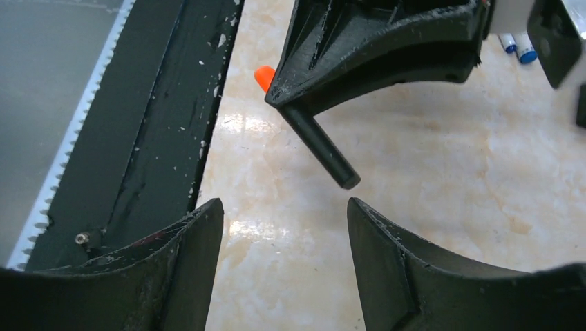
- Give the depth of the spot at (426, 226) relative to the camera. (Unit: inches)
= 9.9
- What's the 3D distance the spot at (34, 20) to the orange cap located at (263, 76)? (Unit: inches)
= 11.7
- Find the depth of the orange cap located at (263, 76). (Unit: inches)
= 8.4
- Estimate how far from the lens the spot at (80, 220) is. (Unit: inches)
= 9.5
